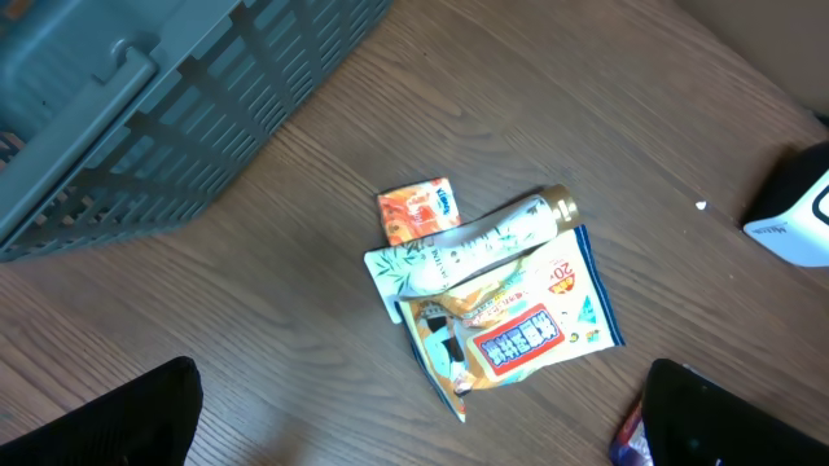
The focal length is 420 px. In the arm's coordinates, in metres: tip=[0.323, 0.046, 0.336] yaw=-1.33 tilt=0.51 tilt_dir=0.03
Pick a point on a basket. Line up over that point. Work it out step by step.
Basket: at (131, 105)
Where the gripper would land: (377, 279)
Error right in the picture ≈ -0.120 m
Error up in the picture ≈ 0.095 m
Picture right, in the arm's axes = (cos(yaw), sin(yaw)) = (cos(-1.33), sin(-1.33)) = (0.238, -0.971)
Picture up, in the arm's axes = (-sin(yaw), cos(yaw)) = (0.971, 0.238)
Move = error right * picture right + error up * picture up = -0.120 * (0.238, -0.971) + 0.095 * (0.971, 0.238) = (0.064, 0.139) m
Goal = tip + move = (0.323, 0.046) + (0.064, 0.139) = (0.387, 0.185) m
Length of the move = sqrt(0.064^2 + 0.139^2) = 0.153 m
Lined up before the move (within 0.02 m)? 0.153 >= 0.02, so no
